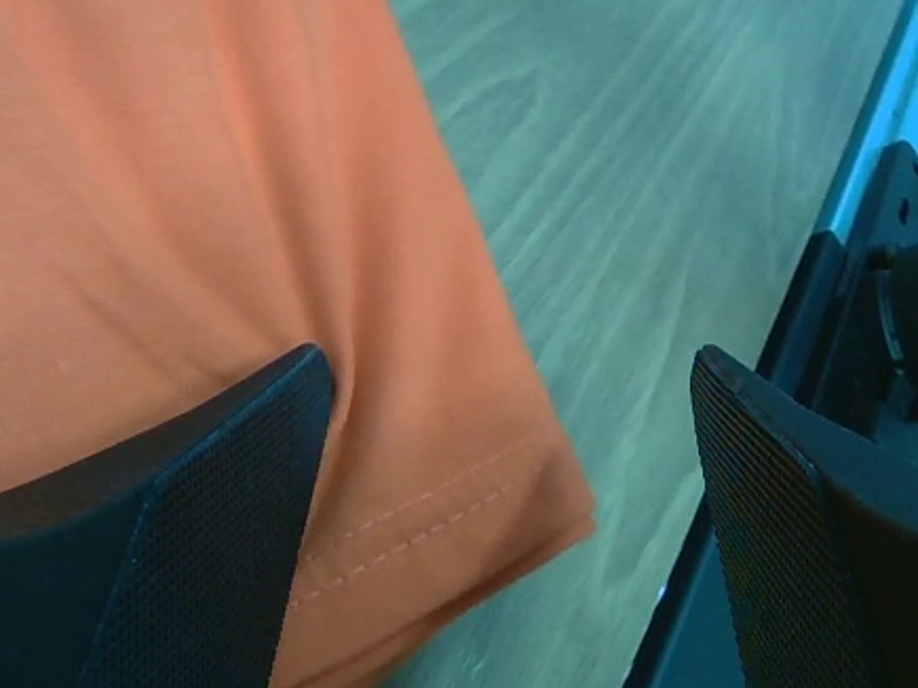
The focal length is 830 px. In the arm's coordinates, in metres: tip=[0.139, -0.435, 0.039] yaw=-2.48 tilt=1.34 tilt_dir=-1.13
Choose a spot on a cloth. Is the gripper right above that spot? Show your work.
Cloth: pixel (157, 167)
Going straight down, the gripper lands at: (436, 387)
Error right in the picture ≈ -0.058 m
Error up in the picture ≈ 0.029 m
Picture right, in the arm's axes = (cos(yaw), sin(yaw)) = (cos(-2.48), sin(-2.48)) = (-0.789, -0.614)
Picture up, in the arm's axes = (-sin(yaw), cos(yaw)) = (0.614, -0.789)
Move = error right · picture right + error up · picture up = -0.058 · (-0.789, -0.614) + 0.029 · (0.614, -0.789) = (0.064, 0.013) m
New position = tip + move = (0.139, -0.435) + (0.064, 0.013) = (0.203, -0.422) m
Length of the move = √(0.064² + 0.013²) = 0.065 m
Lined up (within 0.02 m)? 0.065 ≥ 0.02, so no
